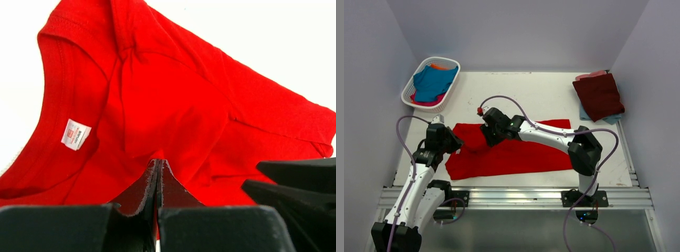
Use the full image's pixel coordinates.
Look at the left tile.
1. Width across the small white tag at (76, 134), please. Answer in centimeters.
Around 2.1 cm, I'd say.
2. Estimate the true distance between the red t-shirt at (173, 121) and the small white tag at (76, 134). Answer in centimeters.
I get 11.6 cm.
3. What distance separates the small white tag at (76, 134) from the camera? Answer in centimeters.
That's 20.4 cm.
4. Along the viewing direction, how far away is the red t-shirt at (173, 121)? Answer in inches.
I'd say 10.4 in.
